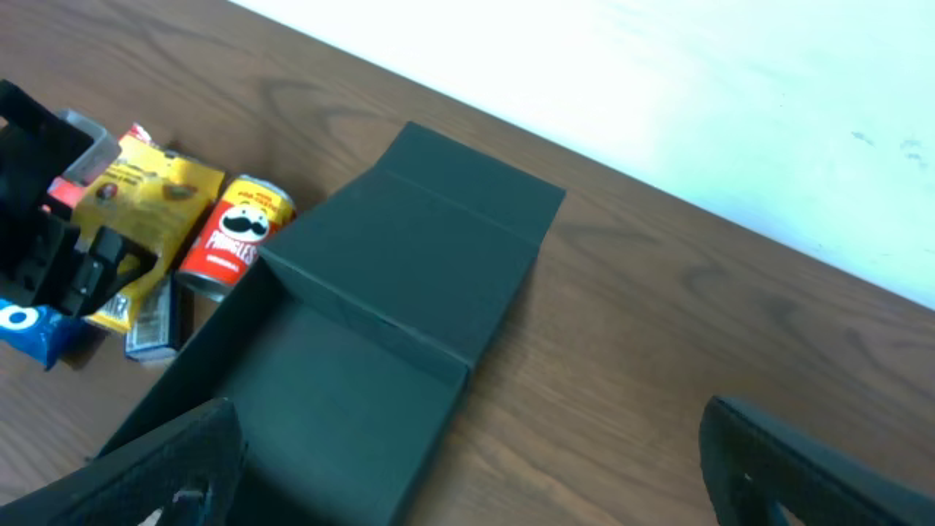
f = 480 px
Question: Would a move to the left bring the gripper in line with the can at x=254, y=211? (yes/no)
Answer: yes

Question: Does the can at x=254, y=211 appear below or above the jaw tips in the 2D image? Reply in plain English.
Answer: In the 2D image, the can at x=254, y=211 is above the jaw tips.

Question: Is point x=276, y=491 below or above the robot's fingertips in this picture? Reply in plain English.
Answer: Point x=276, y=491 appears below the robot's fingertips in the picture.

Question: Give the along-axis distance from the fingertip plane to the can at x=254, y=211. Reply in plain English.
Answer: The fingertips would draw even with the can at x=254, y=211 after a forward move of 0.325 metres.

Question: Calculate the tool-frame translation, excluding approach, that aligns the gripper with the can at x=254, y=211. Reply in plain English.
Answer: To center the can at x=254, y=211 on the tool axis, the gripper moves 0.186 metres left and 0.063 metres down.

